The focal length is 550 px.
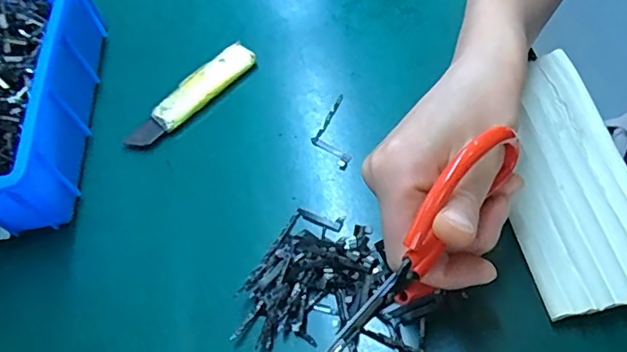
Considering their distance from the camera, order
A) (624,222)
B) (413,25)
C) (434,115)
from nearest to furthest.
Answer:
(434,115), (624,222), (413,25)

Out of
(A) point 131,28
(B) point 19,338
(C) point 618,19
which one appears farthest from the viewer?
(C) point 618,19

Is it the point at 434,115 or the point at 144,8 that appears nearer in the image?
the point at 434,115

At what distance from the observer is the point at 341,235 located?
0.33m

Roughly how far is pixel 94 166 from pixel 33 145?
6.4 centimetres

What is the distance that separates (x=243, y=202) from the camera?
0.36 m

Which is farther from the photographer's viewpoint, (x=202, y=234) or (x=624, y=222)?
(x=202, y=234)

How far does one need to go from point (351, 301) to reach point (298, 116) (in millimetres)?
142

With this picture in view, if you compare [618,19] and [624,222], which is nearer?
[624,222]

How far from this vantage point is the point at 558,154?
0.32m

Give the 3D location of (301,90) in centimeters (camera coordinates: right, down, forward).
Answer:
(-0.8, -6.2, 39.7)

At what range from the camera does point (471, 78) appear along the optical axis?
0.25m

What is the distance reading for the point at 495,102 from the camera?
24.9cm

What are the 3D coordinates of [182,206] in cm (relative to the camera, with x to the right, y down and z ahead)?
(-8.1, 1.8, 36.2)

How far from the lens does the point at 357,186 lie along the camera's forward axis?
0.35 meters

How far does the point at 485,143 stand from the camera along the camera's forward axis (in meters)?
0.22

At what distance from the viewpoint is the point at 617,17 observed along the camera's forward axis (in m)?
0.52

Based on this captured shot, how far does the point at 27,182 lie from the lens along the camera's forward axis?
323 mm

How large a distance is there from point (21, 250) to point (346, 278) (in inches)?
7.87

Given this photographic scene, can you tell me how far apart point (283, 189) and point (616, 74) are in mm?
388

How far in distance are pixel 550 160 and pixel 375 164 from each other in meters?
0.14

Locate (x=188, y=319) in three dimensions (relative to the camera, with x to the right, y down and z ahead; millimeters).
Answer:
(-67, 78, 322)

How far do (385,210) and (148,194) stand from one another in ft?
0.62
